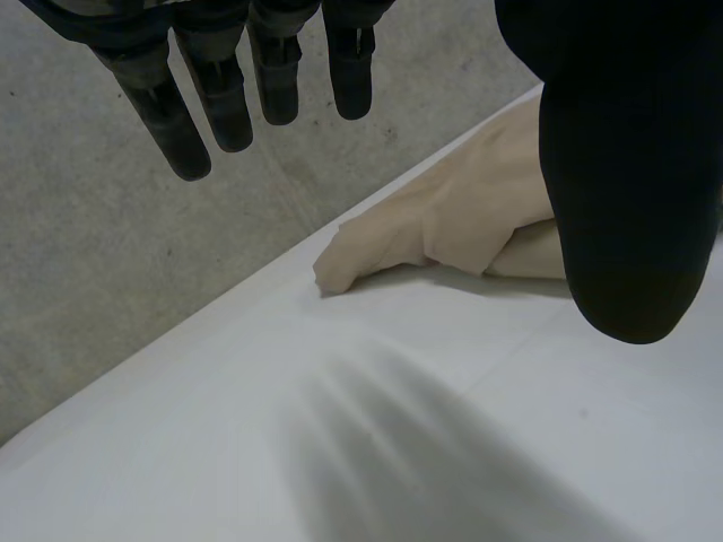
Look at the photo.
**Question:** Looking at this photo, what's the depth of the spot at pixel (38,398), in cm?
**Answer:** It's 64 cm away.

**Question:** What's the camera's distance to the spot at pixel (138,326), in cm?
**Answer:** The spot at pixel (138,326) sits about 67 cm away.

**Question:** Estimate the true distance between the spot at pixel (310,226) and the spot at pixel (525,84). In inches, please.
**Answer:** Approximately 21 in.

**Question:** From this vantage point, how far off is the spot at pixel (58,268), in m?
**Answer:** Roughly 0.62 m from the viewpoint.

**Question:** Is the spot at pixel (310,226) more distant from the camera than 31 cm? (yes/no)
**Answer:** yes

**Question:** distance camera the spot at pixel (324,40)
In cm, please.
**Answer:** 71 cm, roughly.

